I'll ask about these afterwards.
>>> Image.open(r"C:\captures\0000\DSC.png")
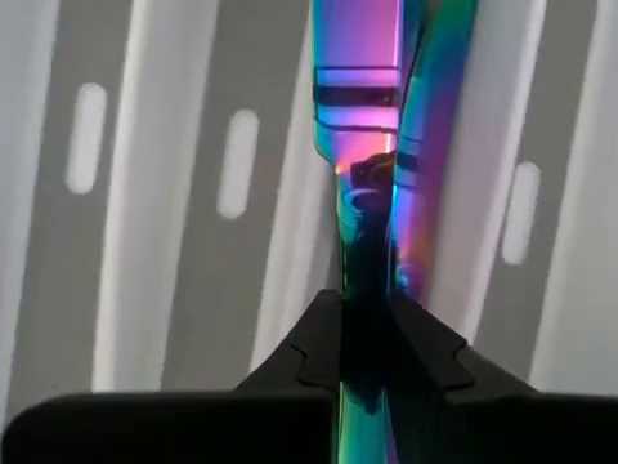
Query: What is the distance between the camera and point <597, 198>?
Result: 178 mm
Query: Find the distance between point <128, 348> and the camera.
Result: 161 mm
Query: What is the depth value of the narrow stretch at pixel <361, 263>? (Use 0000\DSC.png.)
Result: 89 mm
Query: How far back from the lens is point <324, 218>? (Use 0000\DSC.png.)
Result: 169 mm
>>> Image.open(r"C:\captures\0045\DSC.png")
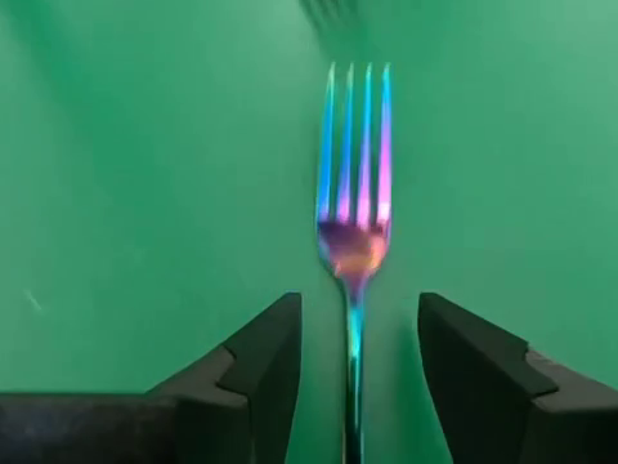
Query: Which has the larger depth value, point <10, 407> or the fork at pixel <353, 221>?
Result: The fork at pixel <353, 221>
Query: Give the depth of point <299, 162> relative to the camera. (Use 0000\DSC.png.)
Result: 166 mm
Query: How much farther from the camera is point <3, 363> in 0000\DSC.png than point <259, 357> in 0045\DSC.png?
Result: 94 mm
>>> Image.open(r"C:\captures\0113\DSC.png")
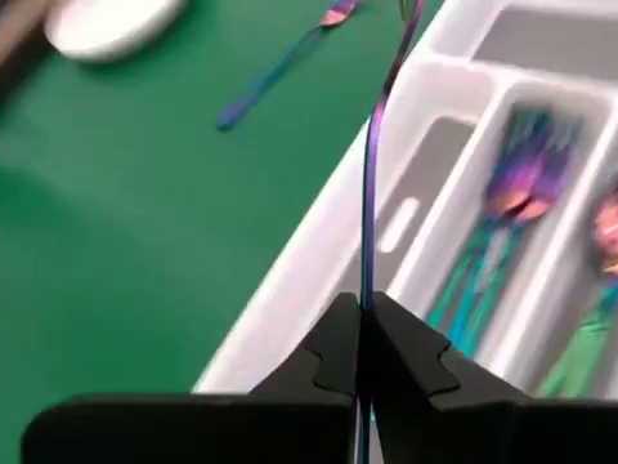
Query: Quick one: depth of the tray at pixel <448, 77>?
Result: 262 mm
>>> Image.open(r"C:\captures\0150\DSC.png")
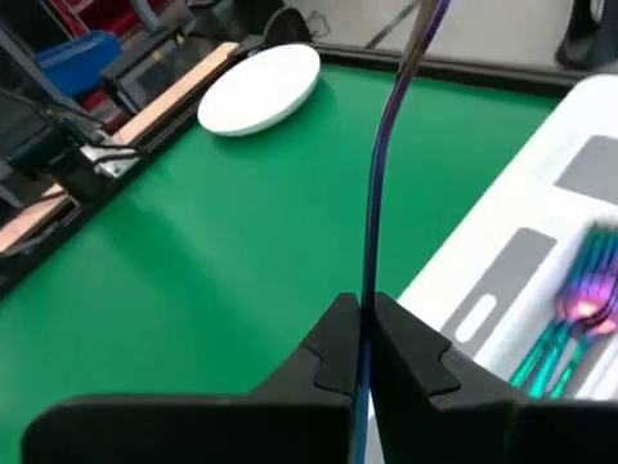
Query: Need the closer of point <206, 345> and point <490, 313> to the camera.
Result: Point <490, 313>
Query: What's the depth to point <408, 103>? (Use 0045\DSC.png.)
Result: 148 mm
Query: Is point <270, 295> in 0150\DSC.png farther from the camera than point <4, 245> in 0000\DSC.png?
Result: Yes
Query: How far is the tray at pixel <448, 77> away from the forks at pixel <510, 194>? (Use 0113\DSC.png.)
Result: 84 mm
